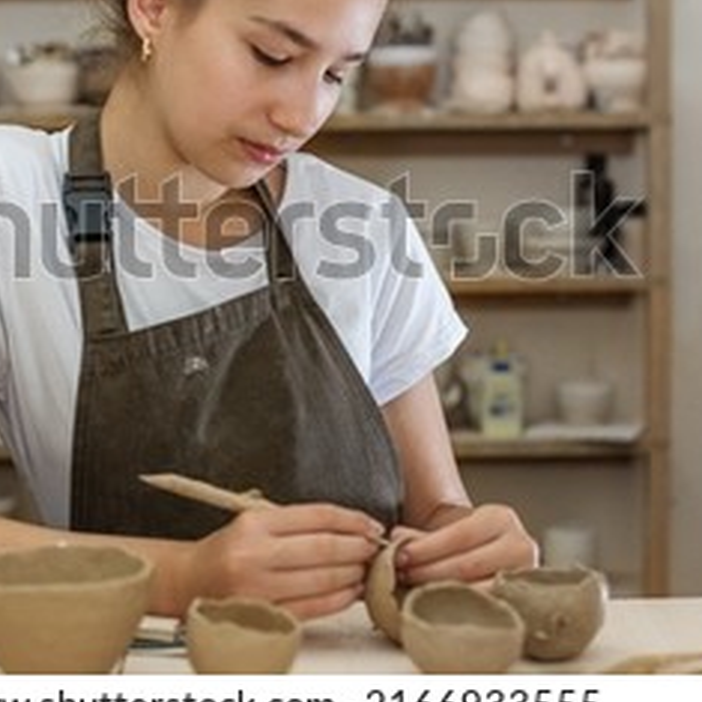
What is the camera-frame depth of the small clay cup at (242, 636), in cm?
113.1
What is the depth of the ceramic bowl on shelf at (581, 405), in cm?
397.3
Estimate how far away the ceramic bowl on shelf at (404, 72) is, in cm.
388.1
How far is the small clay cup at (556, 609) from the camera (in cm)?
123.9
